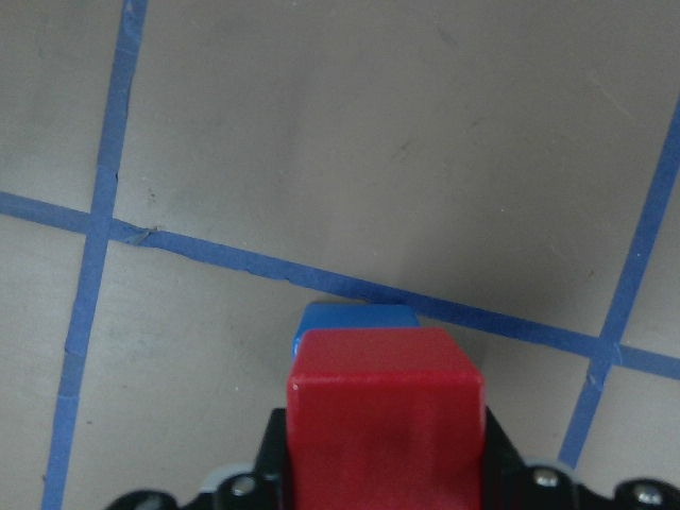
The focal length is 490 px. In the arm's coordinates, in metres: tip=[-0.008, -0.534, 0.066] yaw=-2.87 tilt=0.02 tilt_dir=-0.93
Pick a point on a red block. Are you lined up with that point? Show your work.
Red block: pixel (386, 414)
Spot straight below the gripper: (378, 432)
Offset right in the image ≈ 0.001 m
Offset up in the image ≈ 0.021 m
Image right, in the arm's axes = (cos(yaw), sin(yaw)) = (cos(-2.87), sin(-2.87)) = (-0.963, -0.268)
Image up, in the arm's axes = (-sin(yaw), cos(yaw)) = (0.268, -0.963)
Move = offset right × image right + offset up × image up = 0.001 × (-0.963, -0.268) + 0.021 × (0.268, -0.963) = (0.005, -0.020) m
Target = tip + move = (-0.008, -0.534) + (0.005, -0.020) = (-0.003, -0.554) m
Distance to move = √(0.005² + (-0.020)²) = 0.021 m
Lined up (within 0.02 m)? 0.021 ≥ 0.02, so no
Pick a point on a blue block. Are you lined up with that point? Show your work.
Blue block: pixel (320, 316)
Spot straight below the gripper: (378, 432)
Offset right in the image ≈ -0.021 m
Offset up in the image ≈ 0.029 m
Image right, in the arm's axes = (cos(yaw), sin(yaw)) = (cos(-2.87), sin(-2.87)) = (-0.963, -0.268)
Image up, in the arm's axes = (-sin(yaw), cos(yaw)) = (0.268, -0.963)
Move = offset right × image right + offset up × image up = -0.021 × (-0.963, -0.268) + 0.029 × (0.268, -0.963) = (0.028, -0.022) m
Target = tip + move = (-0.008, -0.534) + (0.028, -0.022) = (0.020, -0.556) m
Distance to move = √(0.028² + (-0.022)²) = 0.036 m
Lined up (within 0.02 m)? 0.036 ≥ 0.02, so no
